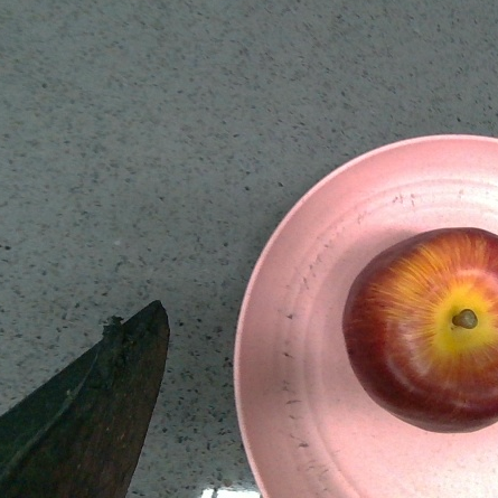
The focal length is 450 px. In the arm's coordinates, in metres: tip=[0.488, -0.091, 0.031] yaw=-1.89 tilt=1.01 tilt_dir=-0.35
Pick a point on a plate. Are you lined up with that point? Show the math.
Plate: pixel (317, 439)
Where the gripper would land if it went straight down: (314, 393)
Error right in the picture ≈ 0.002 m
Error up in the picture ≈ -0.018 m
Picture right, in the arm's axes = (cos(yaw), sin(yaw)) = (cos(-1.89), sin(-1.89)) = (-0.314, -0.949)
Picture up, in the arm's axes = (-sin(yaw), cos(yaw)) = (0.949, -0.314)
Move = error right * picture right + error up * picture up = 0.002 * (-0.314, -0.949) + (-0.018) * (0.949, -0.314) = (-0.018, 0.004) m
New position = tip + move = (0.488, -0.091) + (-0.018, 0.004) = (0.470, -0.087) m
Length of the move = sqrt((-0.018)^2 + 0.004^2) = 0.018 m
Lined up (within 0.02 m)? 0.018 < 0.02, so yes
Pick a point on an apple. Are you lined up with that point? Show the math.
Apple: pixel (444, 312)
Where the gripper would land if it went straight down: (314, 393)
Error right in the picture ≈ 0.040 m
Error up in the picture ≈ 0.019 m
Picture right, in the arm's axes = (cos(yaw), sin(yaw)) = (cos(-1.89), sin(-1.89)) = (-0.314, -0.949)
Picture up, in the arm's axes = (-sin(yaw), cos(yaw)) = (0.949, -0.314)
Move = error right * picture right + error up * picture up = 0.040 * (-0.314, -0.949) + 0.019 * (0.949, -0.314) = (0.005, -0.044) m
New position = tip + move = (0.488, -0.091) + (0.005, -0.044) = (0.493, -0.135) m
Length of the move = sqrt(0.005^2 + (-0.044)^2) = 0.044 m
Lined up (within 0.02 m)? 0.044 >= 0.02, so no
